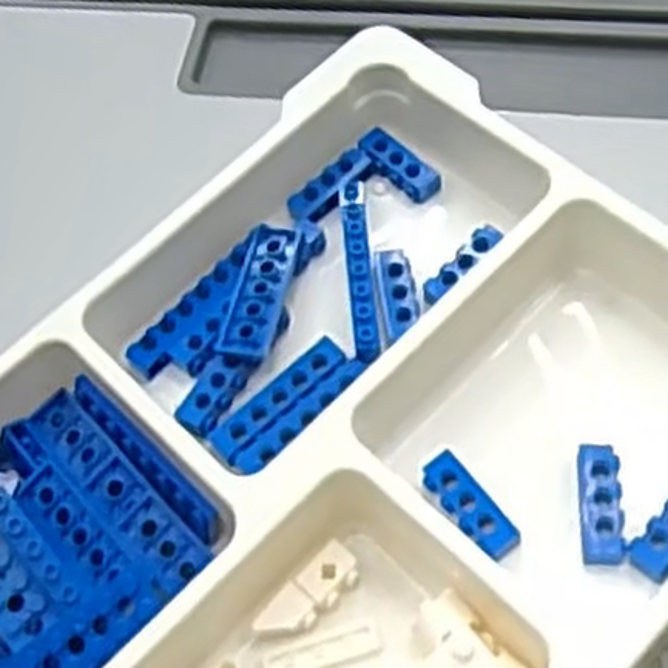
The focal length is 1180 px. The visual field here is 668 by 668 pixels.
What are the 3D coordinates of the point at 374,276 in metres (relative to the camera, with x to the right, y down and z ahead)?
(0.013, -0.018, 0.374)

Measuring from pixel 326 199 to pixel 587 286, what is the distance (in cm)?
9.1

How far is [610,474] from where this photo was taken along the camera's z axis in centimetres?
33.6

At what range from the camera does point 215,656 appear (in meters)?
0.331

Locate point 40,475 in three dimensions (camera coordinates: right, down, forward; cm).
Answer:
(-8.4, 4.0, 34.7)

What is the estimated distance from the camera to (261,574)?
338 mm

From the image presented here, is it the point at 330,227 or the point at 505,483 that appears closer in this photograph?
the point at 505,483

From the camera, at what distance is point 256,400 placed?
360 millimetres

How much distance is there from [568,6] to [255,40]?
123 mm

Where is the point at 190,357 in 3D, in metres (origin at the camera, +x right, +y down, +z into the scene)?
(-0.045, 0.007, 0.371)

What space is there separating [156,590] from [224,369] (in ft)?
0.231

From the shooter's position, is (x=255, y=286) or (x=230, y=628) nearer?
(x=230, y=628)

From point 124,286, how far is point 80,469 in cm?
5.7

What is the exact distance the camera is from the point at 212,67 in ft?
1.469

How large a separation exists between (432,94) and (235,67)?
0.330 feet

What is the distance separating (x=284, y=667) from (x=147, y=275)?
4.89 inches

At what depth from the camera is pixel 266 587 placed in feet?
1.111

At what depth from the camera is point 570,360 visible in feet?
1.184

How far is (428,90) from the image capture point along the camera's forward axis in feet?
1.256

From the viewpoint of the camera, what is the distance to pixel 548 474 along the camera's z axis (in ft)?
1.136

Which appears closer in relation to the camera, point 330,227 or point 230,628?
point 230,628
